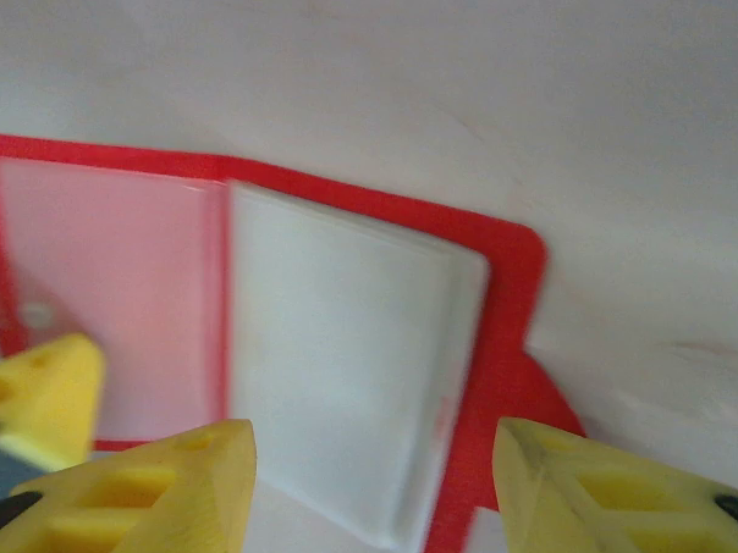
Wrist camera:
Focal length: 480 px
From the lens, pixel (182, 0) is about 12.7 cm away.
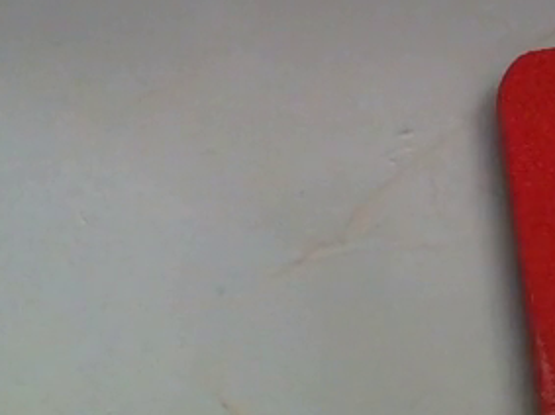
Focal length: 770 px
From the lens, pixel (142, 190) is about 10.1 cm away.
